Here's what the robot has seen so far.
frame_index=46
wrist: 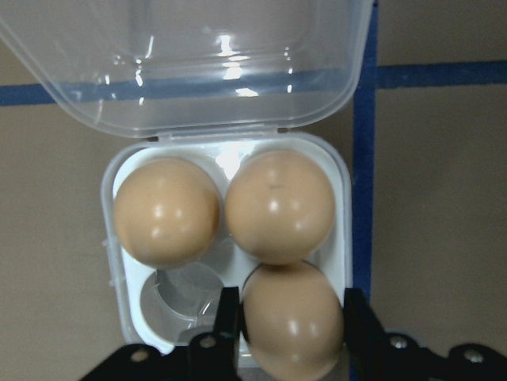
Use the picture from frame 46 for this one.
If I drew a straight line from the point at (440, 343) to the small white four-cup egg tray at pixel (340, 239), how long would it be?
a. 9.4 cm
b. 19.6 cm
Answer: a
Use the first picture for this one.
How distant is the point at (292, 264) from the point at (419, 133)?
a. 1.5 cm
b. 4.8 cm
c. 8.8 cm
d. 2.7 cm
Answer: c
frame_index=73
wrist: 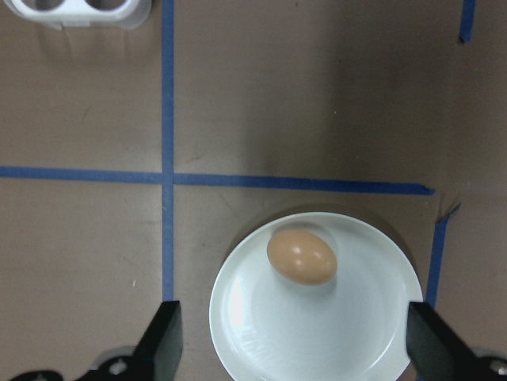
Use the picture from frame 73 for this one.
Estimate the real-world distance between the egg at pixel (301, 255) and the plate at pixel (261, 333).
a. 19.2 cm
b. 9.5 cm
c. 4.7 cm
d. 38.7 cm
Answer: b
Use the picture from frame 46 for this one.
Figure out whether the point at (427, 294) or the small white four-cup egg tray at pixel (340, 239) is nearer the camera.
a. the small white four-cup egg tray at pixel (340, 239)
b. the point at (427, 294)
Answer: a
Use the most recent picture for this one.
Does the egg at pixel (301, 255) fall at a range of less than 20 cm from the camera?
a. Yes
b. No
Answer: b
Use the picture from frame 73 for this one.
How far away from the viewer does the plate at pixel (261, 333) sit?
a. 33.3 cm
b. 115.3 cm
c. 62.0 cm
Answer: a
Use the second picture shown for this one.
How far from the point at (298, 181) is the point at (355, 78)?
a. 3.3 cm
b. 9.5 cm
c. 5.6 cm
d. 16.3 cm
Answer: b
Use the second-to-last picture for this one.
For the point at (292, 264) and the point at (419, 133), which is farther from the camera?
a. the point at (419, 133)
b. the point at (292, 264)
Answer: a
